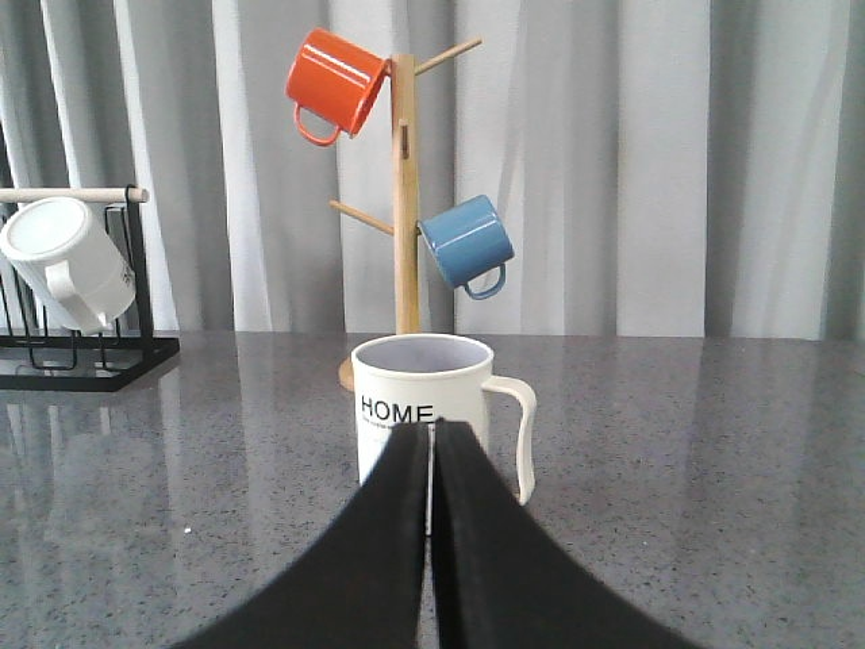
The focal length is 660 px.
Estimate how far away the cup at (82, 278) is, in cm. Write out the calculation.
True span ≈ 11.9 cm
Opposite edges: (27, 206), (112, 318)
Span in pixels = √((112 − 27)² + (318 − 206)²) = 141 px
Depth = focal length × true span ÷ span in pixels = 660 × 11.9 ÷ 141 = 55.7 cm
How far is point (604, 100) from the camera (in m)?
0.729
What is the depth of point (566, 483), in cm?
43.4
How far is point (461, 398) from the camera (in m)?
0.355
